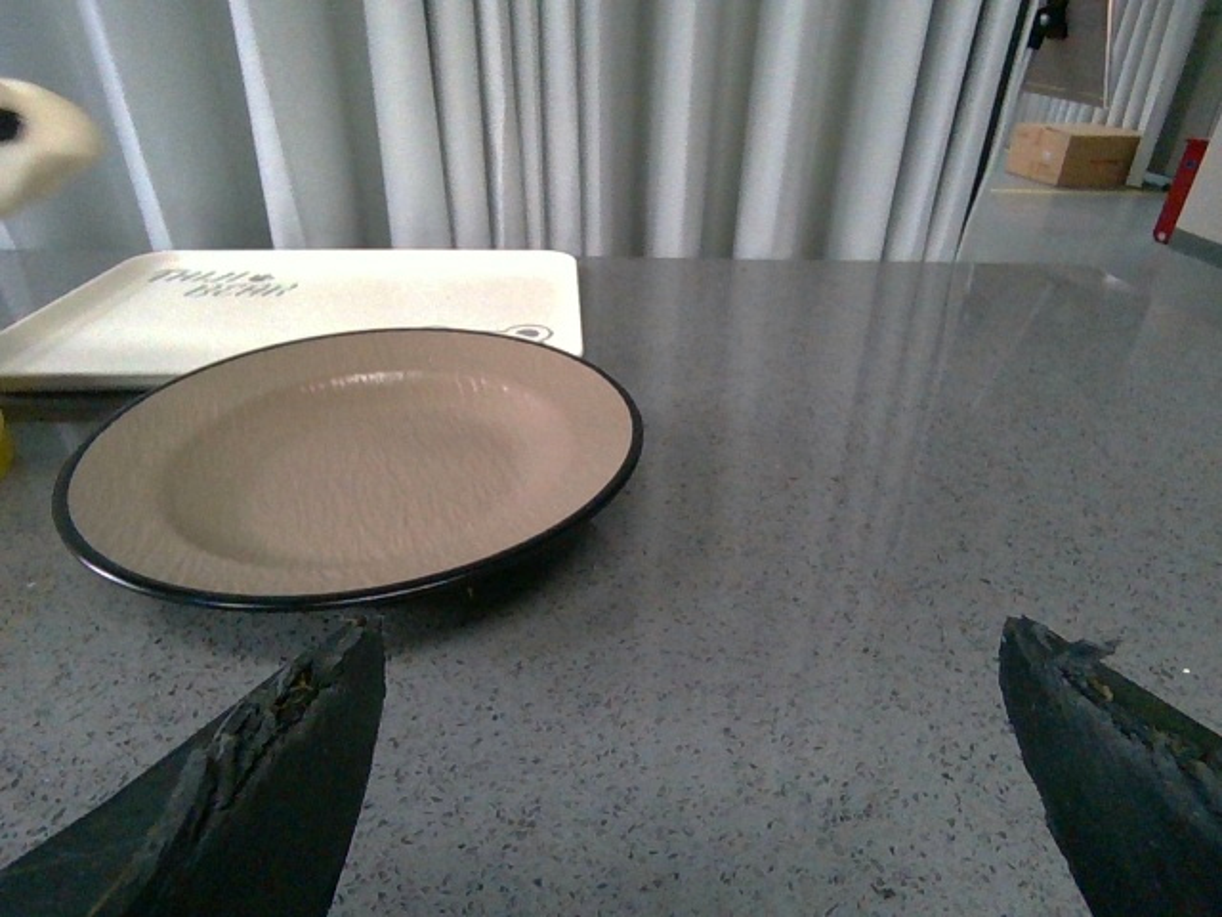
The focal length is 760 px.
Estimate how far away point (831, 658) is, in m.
0.268
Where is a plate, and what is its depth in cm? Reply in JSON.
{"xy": [363, 467], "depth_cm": 33.9}
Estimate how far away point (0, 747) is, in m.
0.230
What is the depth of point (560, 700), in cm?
24.9
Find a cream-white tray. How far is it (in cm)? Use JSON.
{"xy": [167, 314], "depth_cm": 56.1}
